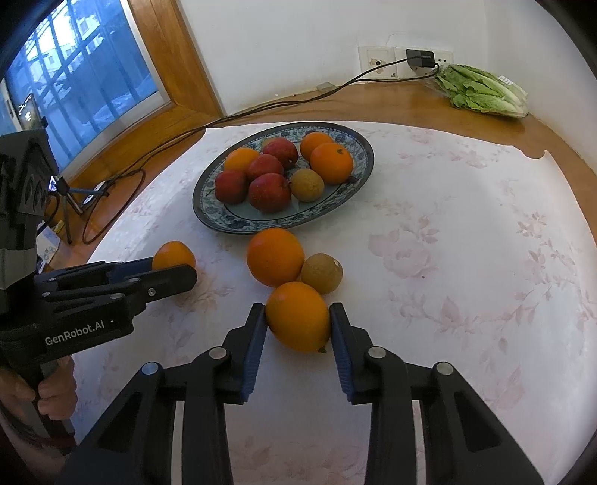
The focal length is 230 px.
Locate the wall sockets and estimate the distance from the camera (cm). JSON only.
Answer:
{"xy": [377, 62], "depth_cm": 36.6}

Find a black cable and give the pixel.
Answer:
(261, 108)

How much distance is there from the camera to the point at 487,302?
105mm

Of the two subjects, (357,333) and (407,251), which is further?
(407,251)

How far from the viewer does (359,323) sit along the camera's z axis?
0.405 ft

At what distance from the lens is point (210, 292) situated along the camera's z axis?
15.9cm

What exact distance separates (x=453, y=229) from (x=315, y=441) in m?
0.163

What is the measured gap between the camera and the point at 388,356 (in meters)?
0.073

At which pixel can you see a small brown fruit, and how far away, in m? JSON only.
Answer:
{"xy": [321, 273], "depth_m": 0.126}

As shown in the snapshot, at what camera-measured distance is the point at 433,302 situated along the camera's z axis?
118 mm

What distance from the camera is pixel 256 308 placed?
0.368ft

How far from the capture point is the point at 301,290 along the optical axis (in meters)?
0.112

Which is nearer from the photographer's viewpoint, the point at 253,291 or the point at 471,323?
the point at 471,323

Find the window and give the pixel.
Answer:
[75,75]

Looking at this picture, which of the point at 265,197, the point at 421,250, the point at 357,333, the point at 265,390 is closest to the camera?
the point at 357,333

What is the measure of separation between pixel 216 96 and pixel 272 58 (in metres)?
0.148

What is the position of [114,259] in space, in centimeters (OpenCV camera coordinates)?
(-22.3, 1.0, 21.5)

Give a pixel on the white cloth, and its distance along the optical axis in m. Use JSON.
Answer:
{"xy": [466, 243], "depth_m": 0.132}

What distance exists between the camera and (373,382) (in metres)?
0.066

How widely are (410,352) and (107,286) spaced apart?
168 mm

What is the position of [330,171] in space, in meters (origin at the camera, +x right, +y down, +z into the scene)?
(0.025, -0.061, 0.168)

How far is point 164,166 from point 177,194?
169 mm
